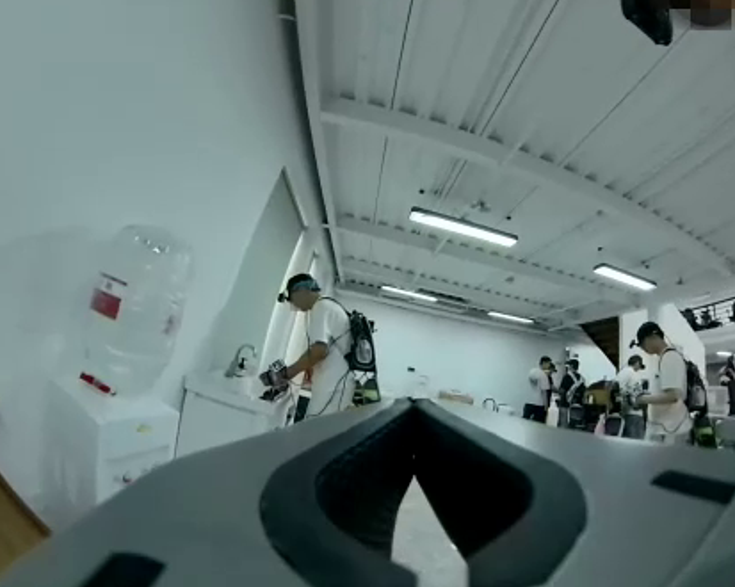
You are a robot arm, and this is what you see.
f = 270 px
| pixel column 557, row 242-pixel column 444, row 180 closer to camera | pixel column 444, row 180 |
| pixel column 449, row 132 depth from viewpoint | 1.85 metres |
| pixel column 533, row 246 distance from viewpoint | 3.23 metres |
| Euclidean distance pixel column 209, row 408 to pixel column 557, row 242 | 3.92 metres |
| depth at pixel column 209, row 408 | 1.34 metres |
